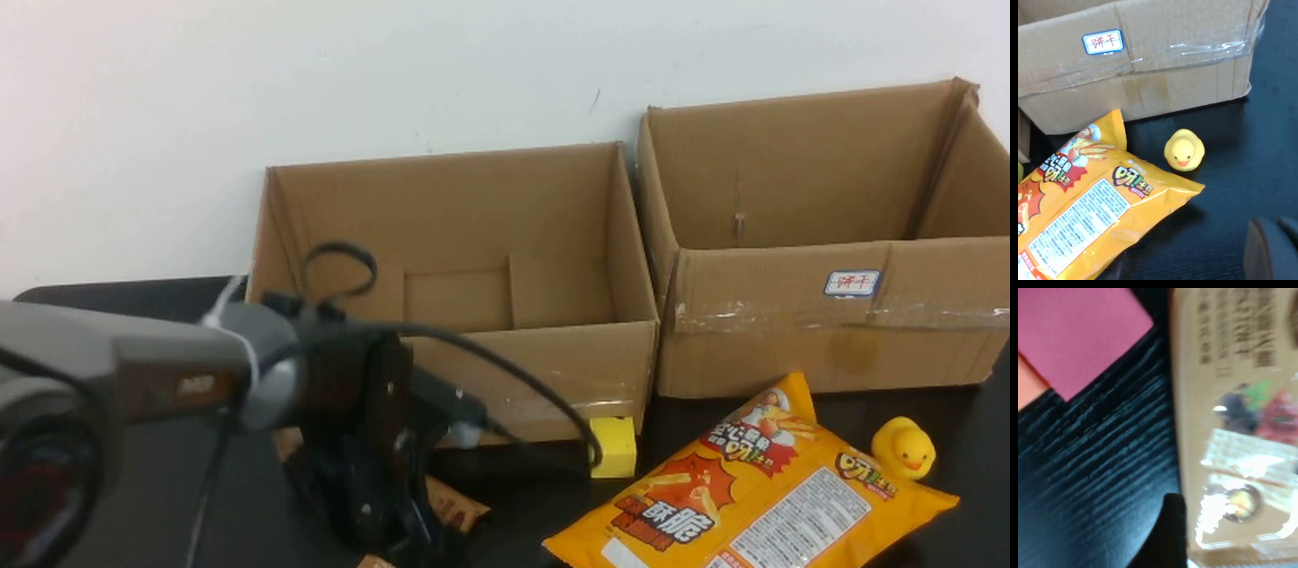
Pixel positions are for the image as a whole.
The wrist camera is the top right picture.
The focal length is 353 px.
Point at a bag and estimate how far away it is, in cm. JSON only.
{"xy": [1069, 221], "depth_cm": 35.1}
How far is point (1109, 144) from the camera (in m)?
0.413
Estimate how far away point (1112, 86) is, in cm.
40.8
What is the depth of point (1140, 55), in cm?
36.3
